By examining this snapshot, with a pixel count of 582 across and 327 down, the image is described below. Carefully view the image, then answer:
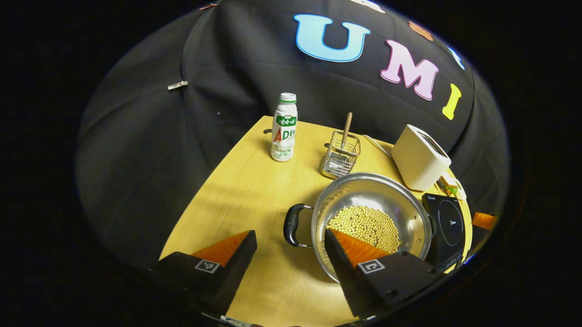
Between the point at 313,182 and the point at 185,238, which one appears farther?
the point at 313,182

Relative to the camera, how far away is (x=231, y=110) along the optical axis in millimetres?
625

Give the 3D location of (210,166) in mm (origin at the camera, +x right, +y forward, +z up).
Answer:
(-439, 681, 1)

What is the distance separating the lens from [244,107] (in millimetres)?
629

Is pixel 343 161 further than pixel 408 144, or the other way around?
pixel 408 144

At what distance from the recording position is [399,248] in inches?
8.36

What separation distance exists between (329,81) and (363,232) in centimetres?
64.7

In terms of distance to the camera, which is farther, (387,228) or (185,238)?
(387,228)

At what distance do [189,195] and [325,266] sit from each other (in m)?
0.714

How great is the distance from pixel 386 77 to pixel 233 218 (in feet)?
2.728

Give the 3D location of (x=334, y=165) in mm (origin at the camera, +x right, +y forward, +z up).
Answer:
(98, 350, 3)

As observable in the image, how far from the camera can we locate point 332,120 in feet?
2.253

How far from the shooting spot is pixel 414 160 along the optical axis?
0.359 metres

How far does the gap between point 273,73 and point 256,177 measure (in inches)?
20.47

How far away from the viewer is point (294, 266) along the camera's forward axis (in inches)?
7.65

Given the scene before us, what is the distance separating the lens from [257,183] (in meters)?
0.326

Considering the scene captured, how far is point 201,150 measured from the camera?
2.028ft
